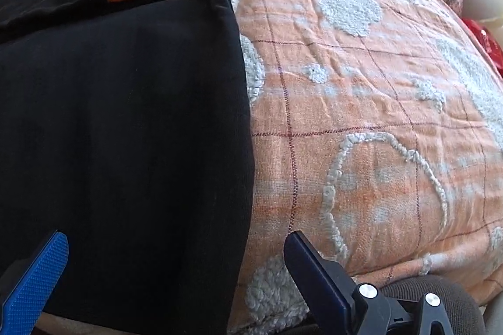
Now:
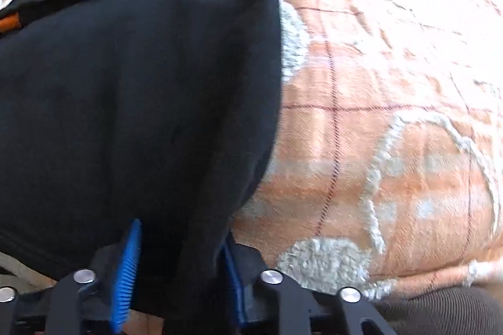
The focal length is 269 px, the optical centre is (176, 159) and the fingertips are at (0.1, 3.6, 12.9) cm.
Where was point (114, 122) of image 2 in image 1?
[88, 153]
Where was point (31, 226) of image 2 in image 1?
[6, 256]
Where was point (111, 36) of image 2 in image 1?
[78, 66]
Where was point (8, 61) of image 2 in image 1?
out of view
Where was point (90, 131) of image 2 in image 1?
[64, 161]
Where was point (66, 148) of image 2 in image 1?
[39, 178]
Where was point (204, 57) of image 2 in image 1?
[174, 92]
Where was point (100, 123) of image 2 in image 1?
[73, 153]
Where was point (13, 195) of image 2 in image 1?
out of view
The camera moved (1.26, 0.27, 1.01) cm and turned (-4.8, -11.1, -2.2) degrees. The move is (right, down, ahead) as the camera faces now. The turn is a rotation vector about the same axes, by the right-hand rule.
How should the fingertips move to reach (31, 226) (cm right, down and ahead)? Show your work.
In image 1: (6, 256)
Lens distortion: too large to triangulate
Depth: about 14.8 cm
Right of the camera: about -9.1 cm
Down from the camera: about 4.2 cm
Offset = (right, down, depth) - fingertips = (-9.1, 4.2, 14.8) - (0.1, 3.6, 12.9) = (-9.2, 0.6, 1.9) cm
Between the fingers? no
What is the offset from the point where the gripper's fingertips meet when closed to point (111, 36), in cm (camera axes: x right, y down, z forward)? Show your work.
In image 1: (78, 66)
Lens distortion: too large to triangulate
Depth: about 17.1 cm
Right of the camera: about -4.6 cm
Down from the camera: about -8.7 cm
Offset = (right, down, depth) - fingertips = (-4.6, -8.7, 17.1) - (0.1, 3.6, 12.9) = (-4.7, -12.3, 4.2) cm
Between the fingers? no
